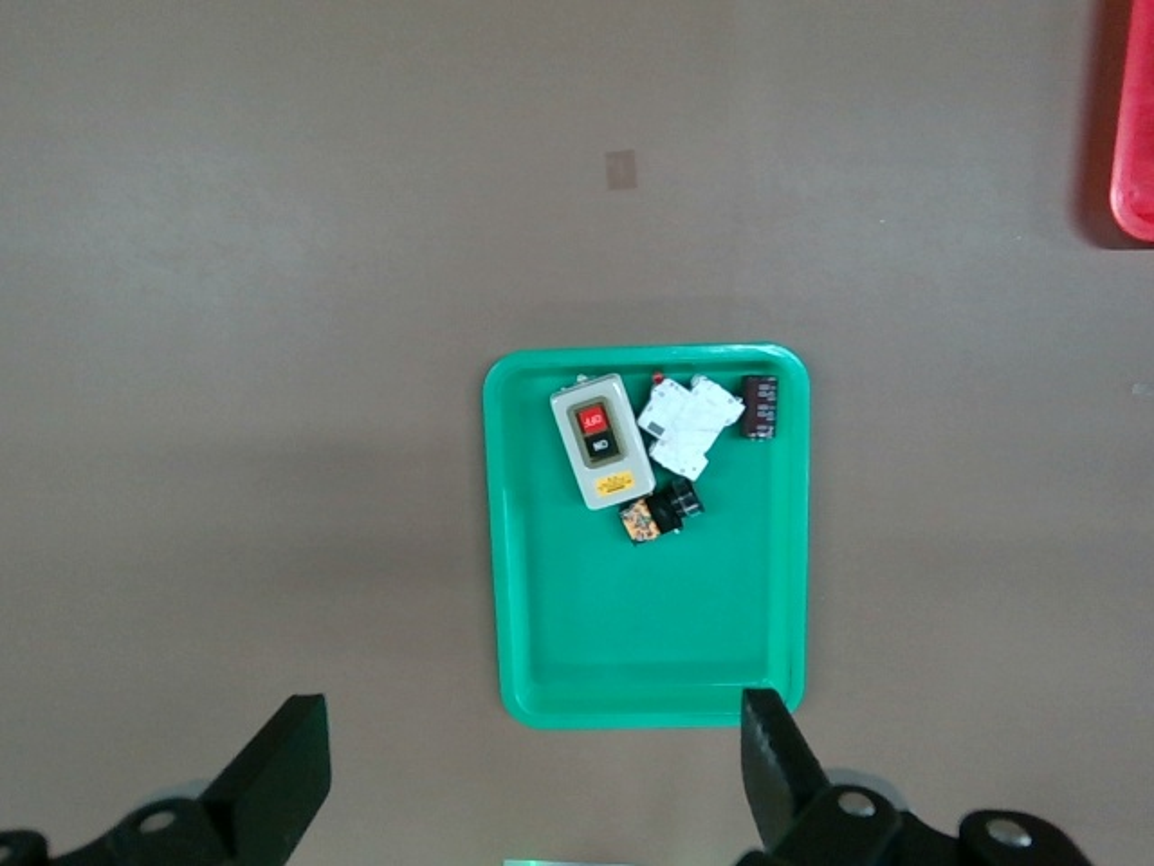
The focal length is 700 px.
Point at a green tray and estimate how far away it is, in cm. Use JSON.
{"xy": [541, 666], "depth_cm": 63.5}
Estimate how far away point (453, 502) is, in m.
0.613
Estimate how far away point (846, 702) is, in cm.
63.3
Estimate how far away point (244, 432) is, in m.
0.608
